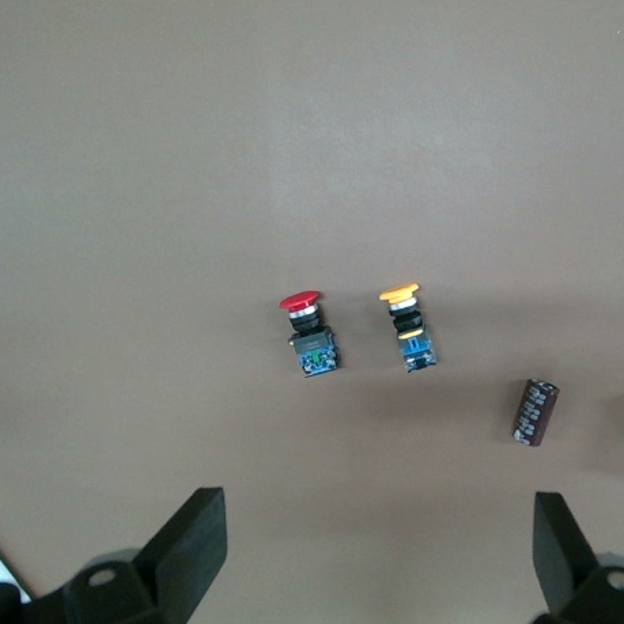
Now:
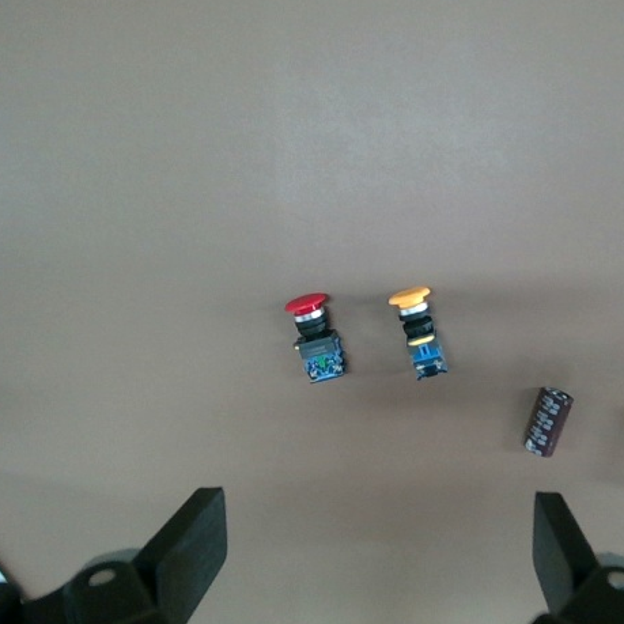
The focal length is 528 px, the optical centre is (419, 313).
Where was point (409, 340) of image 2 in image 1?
[399, 334]
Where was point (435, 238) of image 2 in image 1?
[423, 236]
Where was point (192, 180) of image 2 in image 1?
[189, 184]
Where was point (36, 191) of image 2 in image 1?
[39, 196]
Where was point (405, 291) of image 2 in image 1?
[395, 287]
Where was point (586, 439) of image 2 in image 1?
[573, 429]
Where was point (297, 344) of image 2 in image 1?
[291, 340]
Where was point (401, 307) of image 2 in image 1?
[391, 303]
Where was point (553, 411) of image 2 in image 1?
[540, 401]
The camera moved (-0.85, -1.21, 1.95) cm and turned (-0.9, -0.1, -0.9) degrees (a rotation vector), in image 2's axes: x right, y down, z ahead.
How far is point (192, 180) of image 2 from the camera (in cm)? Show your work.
Same point in image 1: (189, 184)
Lens distortion: small
With the camera's turn undone = (189, 184) rotated by (0.9, 0.1, 0.9) degrees = (191, 172)
Shift in y = 172 - 180 = -8 px, too small to triangulate
Depth ~ 47.2 cm
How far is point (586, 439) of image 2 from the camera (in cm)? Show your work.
Same point in image 1: (573, 429)
Lens distortion: small
With the camera's turn undone = (573, 429) rotated by (0.9, 0.1, 0.9) degrees = (572, 423)
Shift in y = 423 - 439 = -16 px
Pixels from centre = 423 - 313 = 110 px
Depth = (focal length * move down - pixels from centre * move ahead) / shift = (528 * (-1.21) - 110 * 1.95) / (-16) = (-638.88 - 214.5) / (-16) = -853.38 / (-16) = 53.3 cm
